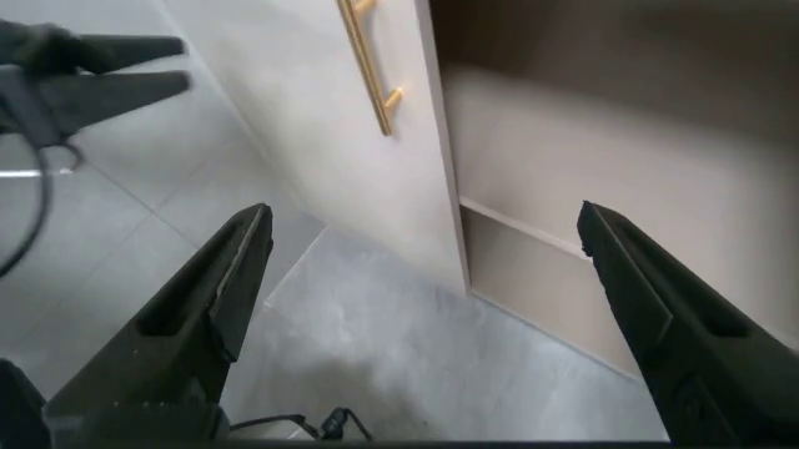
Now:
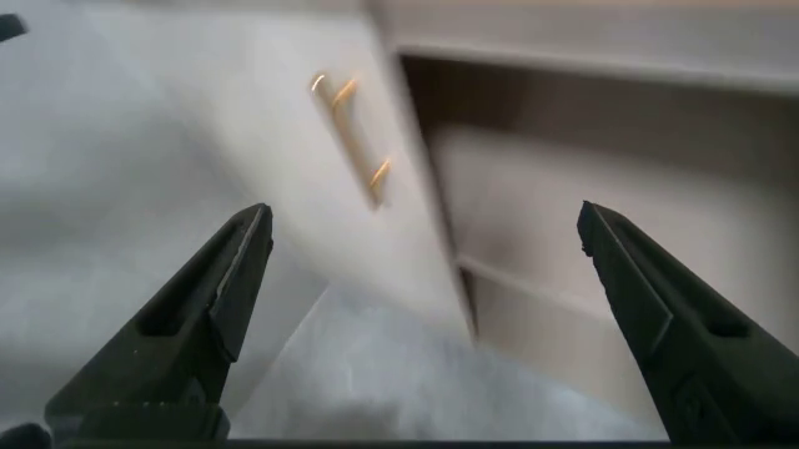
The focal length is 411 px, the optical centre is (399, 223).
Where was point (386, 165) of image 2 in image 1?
[398, 93]
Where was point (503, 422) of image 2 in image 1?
[488, 368]
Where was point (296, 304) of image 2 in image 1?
[291, 248]
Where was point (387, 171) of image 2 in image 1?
[399, 100]
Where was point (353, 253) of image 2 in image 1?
[354, 193]
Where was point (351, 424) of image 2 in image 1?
[340, 364]
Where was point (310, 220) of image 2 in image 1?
[312, 156]
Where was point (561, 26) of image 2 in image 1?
out of view
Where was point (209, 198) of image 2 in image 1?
[209, 129]
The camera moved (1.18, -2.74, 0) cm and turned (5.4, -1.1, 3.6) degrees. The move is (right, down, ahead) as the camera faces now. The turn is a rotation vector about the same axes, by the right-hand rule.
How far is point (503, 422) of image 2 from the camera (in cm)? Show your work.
Same point in image 1: (488, 368)
Lens distortion: small
Without the rotation = (488, 368) rotated by (-5.4, 1.1, -3.6) degrees = (510, 407)
Parallax in y = 407 - 422 = -15 px
Pixels from centre = 407 - 223 = 184 px
Depth = (focal length · move down - pixels from centre · move ahead) / parallax = (411 · (-2.74) - 184 · 0) / (-15) = (-1126.14 - 0) / (-15) = -1126.14 / (-15) = 75.1 cm
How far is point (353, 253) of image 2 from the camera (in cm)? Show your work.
Same point in image 1: (354, 193)
Lens distortion: small
Without the rotation = (354, 193) rotated by (-5.4, 1.1, -3.6) degrees = (361, 234)
Parallax in y = 234 - 253 = -19 px
Pixels from centre = 234 - 223 = 11 px
Depth = (focal length · move down - pixels from centre · move ahead) / parallax = (411 · (-2.74) - 11 · 0) / (-19) = (-1126.14 - 0) / (-19) = -1126.14 / (-19) = 59.3 cm
